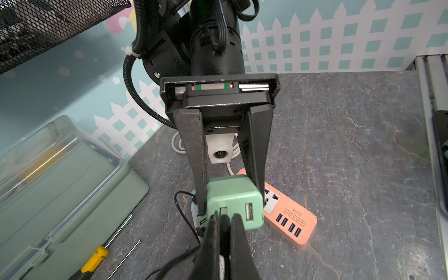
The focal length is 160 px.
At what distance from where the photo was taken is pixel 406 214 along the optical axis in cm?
23.3

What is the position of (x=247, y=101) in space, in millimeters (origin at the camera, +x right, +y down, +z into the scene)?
(19, -29, 125)

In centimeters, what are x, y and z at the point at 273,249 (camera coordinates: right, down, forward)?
(8.0, 16.6, 26.1)

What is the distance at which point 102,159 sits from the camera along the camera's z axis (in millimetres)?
338

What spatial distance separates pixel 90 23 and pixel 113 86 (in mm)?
227

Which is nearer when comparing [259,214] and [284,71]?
[259,214]

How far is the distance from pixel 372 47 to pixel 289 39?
236 millimetres

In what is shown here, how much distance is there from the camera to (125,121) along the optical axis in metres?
0.578

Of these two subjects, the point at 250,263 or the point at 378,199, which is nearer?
the point at 250,263

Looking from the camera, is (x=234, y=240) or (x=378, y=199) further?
(x=378, y=199)

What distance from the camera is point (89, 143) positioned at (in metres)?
0.312

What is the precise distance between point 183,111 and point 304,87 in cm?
48.5

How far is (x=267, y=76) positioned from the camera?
0.434 ft

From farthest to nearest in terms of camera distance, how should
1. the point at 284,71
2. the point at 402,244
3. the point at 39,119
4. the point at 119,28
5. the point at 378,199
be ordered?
1. the point at 284,71
2. the point at 119,28
3. the point at 39,119
4. the point at 378,199
5. the point at 402,244

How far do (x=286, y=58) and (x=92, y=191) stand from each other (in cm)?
68.8

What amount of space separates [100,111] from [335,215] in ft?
2.172

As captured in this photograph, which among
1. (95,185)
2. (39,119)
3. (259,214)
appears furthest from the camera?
(39,119)

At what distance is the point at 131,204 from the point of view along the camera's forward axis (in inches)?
15.46

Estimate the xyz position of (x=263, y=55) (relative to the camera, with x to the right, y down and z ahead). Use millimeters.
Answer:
(159, -321, 640)

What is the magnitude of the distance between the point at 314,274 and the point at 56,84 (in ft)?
2.247

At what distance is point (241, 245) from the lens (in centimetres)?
7.2

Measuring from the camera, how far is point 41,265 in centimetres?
27.8

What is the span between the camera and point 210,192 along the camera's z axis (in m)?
0.121
